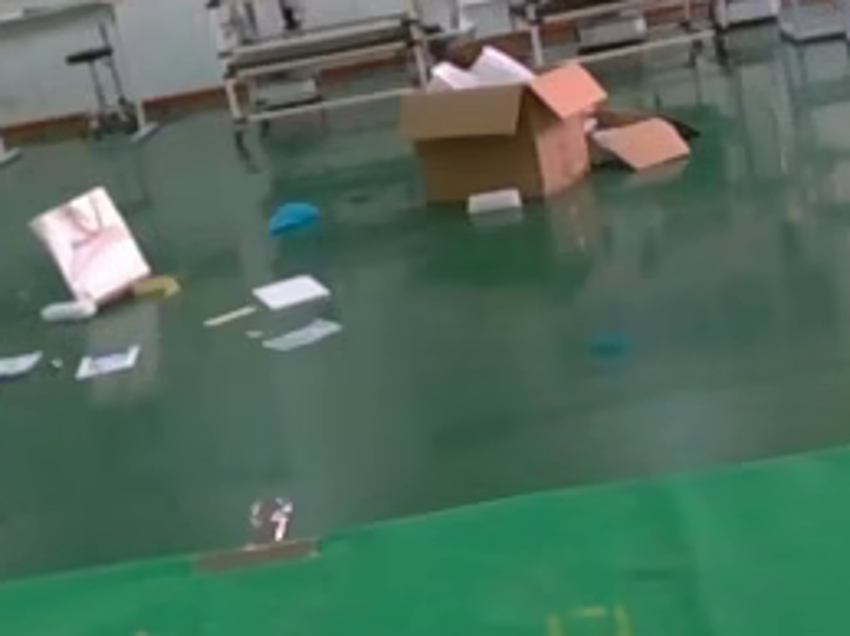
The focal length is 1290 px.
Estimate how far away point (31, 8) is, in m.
6.41
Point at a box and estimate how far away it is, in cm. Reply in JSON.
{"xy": [484, 139], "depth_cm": 434.7}
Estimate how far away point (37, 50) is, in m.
6.51
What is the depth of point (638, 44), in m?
6.91
